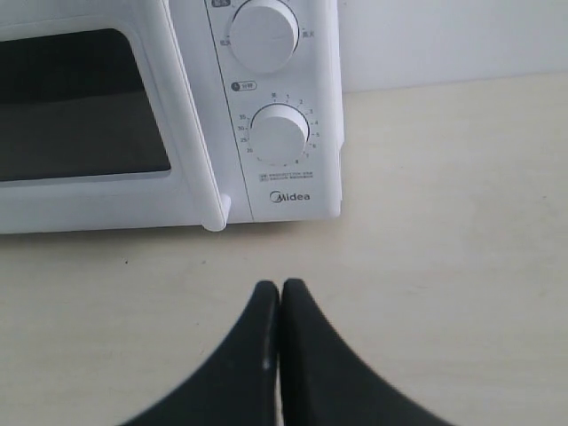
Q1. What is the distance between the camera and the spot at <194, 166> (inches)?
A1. Approximately 13.4 inches

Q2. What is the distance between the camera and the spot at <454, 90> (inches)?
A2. Approximately 24.8 inches

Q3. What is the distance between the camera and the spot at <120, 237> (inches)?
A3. Approximately 17.8 inches

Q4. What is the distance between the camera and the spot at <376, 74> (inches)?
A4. Approximately 25.5 inches

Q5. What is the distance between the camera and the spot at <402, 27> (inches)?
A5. Approximately 23.8 inches

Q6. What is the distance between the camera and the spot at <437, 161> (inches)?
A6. Approximately 19.1 inches

